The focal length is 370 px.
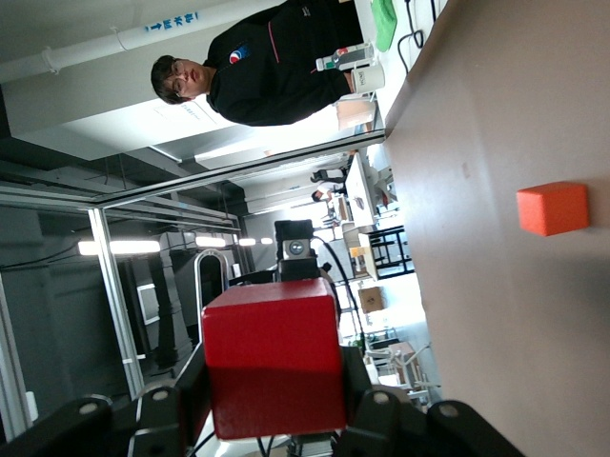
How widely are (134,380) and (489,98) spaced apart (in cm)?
155.4

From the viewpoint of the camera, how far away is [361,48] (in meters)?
1.28

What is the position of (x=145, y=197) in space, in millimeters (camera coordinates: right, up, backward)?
(-647, 130, -1467)

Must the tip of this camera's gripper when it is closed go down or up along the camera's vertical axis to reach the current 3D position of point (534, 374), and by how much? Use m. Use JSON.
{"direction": "down", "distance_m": 0.185}

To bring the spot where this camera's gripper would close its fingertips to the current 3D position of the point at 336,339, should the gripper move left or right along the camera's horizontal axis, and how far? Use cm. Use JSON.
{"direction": "right", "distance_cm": 2.2}

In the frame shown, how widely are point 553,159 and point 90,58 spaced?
3180 mm

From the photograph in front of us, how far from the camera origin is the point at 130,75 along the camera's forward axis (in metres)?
2.71

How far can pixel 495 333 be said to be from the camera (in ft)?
2.46

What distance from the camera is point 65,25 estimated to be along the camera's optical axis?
2702 mm

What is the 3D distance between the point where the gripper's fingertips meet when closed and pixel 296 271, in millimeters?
80

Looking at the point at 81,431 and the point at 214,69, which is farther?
the point at 214,69

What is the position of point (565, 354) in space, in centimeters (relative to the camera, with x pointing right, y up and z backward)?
(35.9, -17.3, -50.7)

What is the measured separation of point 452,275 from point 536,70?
60.7cm

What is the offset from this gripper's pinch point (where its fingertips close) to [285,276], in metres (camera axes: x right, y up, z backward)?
(-0.003, 0.030, -0.071)

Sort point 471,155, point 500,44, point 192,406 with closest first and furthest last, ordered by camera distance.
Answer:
point 192,406 → point 500,44 → point 471,155

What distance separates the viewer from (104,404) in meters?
0.11

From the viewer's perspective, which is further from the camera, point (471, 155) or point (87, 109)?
point (87, 109)

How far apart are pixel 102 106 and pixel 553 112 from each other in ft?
10.11

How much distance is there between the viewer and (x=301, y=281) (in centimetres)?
17.7

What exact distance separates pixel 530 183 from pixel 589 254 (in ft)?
0.42

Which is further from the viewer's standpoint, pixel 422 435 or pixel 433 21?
pixel 433 21

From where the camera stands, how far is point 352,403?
12.2 cm

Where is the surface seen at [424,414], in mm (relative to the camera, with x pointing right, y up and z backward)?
(36, -56, -112)

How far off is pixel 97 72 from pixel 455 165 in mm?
2904

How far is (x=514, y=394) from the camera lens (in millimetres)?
718

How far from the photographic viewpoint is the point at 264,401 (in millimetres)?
135

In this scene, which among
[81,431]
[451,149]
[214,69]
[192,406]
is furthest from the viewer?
[214,69]
